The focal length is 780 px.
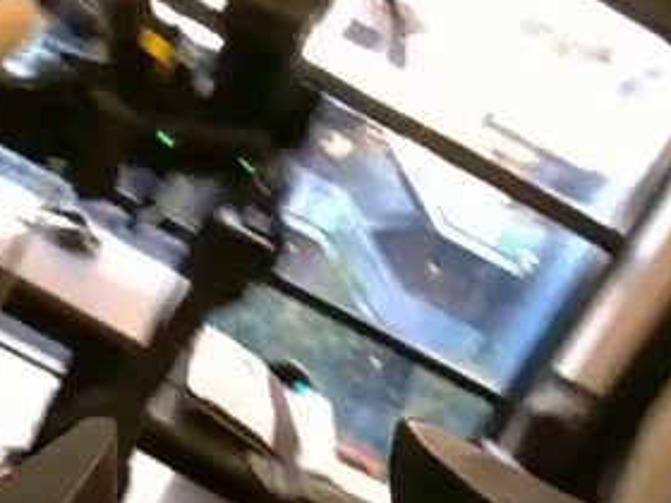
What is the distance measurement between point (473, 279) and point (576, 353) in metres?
0.539

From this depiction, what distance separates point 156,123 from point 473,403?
3.494 metres

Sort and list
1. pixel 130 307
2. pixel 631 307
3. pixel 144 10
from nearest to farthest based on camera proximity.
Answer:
1. pixel 144 10
2. pixel 130 307
3. pixel 631 307

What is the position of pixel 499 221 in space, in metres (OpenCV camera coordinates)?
(0.704, -0.125, 3.690)

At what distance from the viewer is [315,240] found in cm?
366.0

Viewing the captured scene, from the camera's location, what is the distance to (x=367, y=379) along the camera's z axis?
3.740 metres

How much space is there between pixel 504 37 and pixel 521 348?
54.15 inches

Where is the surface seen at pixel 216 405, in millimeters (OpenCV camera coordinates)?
(-169, 219, 1080)

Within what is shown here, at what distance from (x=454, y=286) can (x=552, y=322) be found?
0.467 metres

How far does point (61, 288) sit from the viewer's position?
1027 millimetres

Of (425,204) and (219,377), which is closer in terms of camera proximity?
(219,377)

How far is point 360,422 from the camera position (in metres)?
3.767

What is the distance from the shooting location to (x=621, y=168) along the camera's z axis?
3.606 metres

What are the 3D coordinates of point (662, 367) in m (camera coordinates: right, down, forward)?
(0.247, 0.092, 0.651)

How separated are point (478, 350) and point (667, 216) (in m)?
0.949

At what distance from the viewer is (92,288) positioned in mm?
1109

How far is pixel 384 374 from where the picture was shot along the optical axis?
374.1 cm

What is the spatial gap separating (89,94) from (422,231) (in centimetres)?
330.3

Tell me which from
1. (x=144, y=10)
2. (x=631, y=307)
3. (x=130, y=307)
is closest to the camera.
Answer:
(x=144, y=10)

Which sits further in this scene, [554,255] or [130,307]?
[554,255]

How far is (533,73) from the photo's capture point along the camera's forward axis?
3.509 meters

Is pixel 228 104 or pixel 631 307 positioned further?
pixel 631 307

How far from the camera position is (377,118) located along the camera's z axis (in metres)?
3.551
